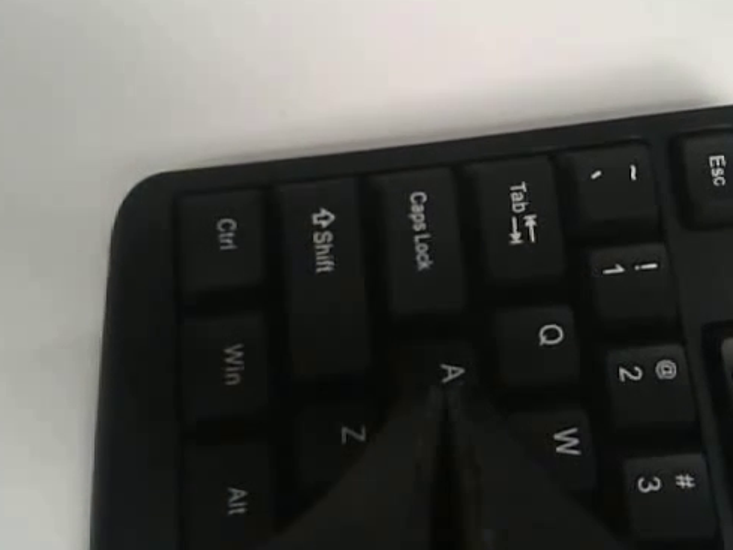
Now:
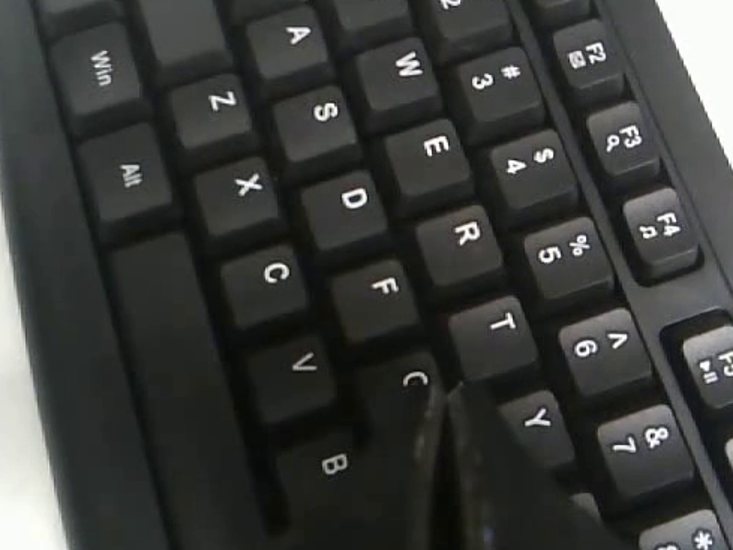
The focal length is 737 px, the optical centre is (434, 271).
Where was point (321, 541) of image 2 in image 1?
on the gripper
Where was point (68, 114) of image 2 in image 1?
[185, 406]
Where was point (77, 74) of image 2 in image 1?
[205, 363]
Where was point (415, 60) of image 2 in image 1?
[576, 438]
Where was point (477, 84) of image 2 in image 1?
[642, 487]
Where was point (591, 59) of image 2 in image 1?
out of view
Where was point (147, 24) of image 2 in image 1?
[291, 324]
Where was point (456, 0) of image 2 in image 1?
[636, 374]
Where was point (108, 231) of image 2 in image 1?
out of view
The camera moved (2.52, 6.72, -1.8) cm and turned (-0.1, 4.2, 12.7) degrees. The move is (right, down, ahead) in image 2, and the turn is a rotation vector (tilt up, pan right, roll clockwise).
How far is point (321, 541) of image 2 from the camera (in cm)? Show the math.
In image 1: it moves with the camera, so can't triangulate
Depth by eye: about 7.0 cm
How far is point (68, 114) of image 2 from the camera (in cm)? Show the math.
In image 1: (185, 406)
Lens distortion: small
Corrected for the turn = (185, 406) rotated by (0.1, -4.2, -12.7) degrees = (161, 467)
Disparity in y = 467 - 114 = 353 px
Pixels from centre = 467 - 271 = 196 px
Depth = (focal length * move down - pixels from centre * move ahead) / disparity = (737 * 6.72 - 196 * (-1.8)) / 353 = (4952.64 - (-352.8)) / 353 = 5305.44 / 353 = 15.0 cm
